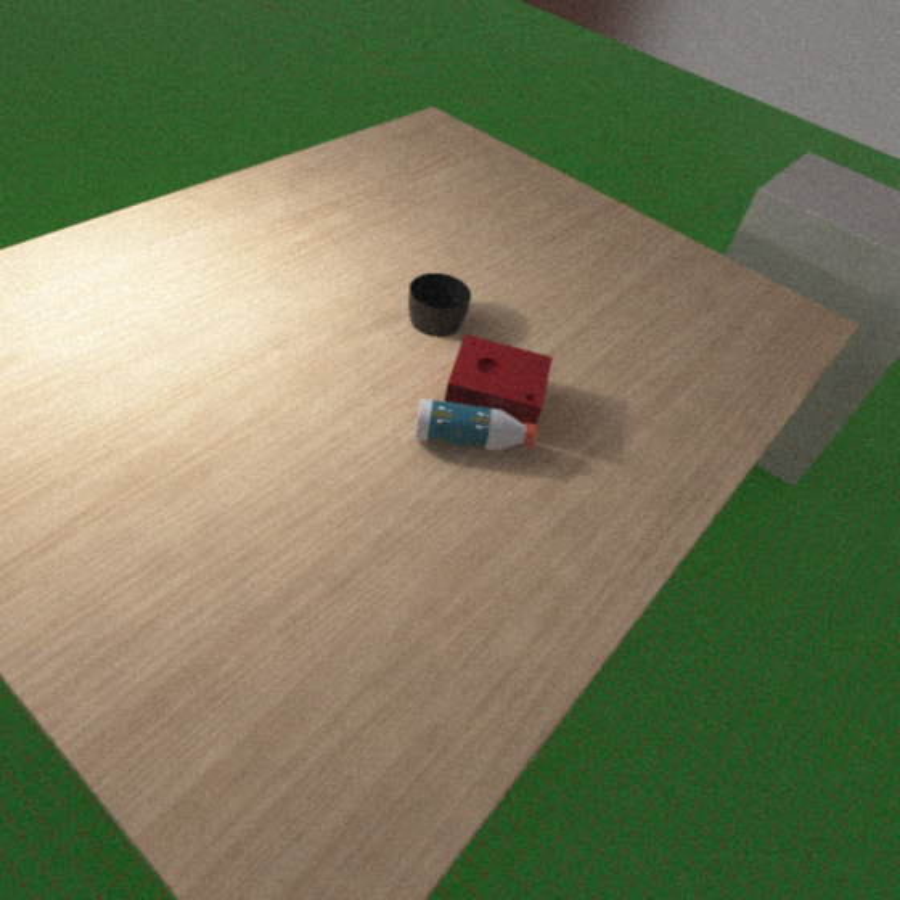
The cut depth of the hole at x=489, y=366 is 9 millimetres.
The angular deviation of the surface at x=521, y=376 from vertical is 90 degrees.
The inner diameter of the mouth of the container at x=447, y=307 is 91 millimetres.
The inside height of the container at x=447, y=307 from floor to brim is 50 millimetres.
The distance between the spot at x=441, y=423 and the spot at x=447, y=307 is 300 millimetres.
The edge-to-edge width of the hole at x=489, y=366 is 35 millimetres.
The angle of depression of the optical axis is 47 degrees.
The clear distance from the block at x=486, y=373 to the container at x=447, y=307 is 57 millimetres.
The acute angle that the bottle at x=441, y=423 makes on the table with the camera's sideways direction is 3 degrees.
